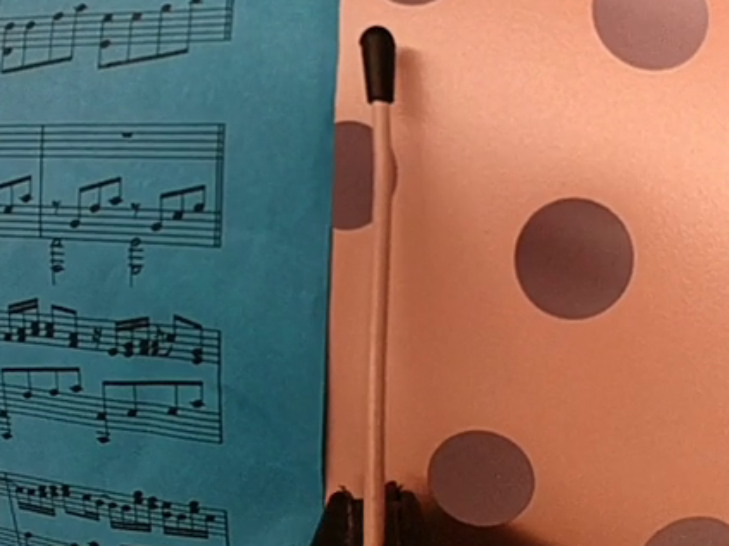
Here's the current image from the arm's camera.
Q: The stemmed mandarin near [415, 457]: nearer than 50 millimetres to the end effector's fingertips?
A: Not found
Q: how far is the retainer rod near [376, 304] off the gripper line vertically in the hand cam
A: 34 millimetres up
